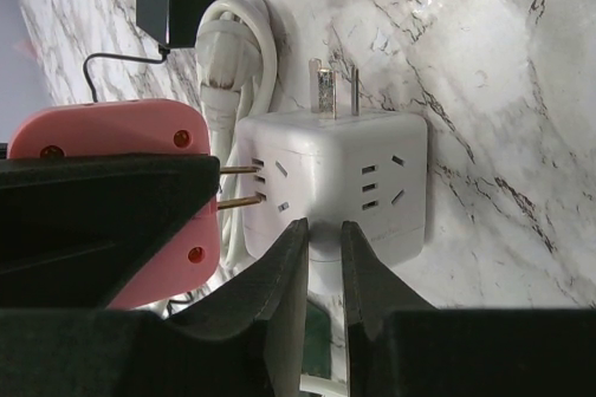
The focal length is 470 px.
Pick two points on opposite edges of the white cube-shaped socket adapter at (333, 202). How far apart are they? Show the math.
Physical size ~ 6.1 cm
Opposite edges: (263, 202), (425, 202)
Size in pixels = 425 - 263 = 162 px
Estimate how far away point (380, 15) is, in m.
0.187
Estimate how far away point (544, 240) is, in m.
0.153
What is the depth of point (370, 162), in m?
0.154
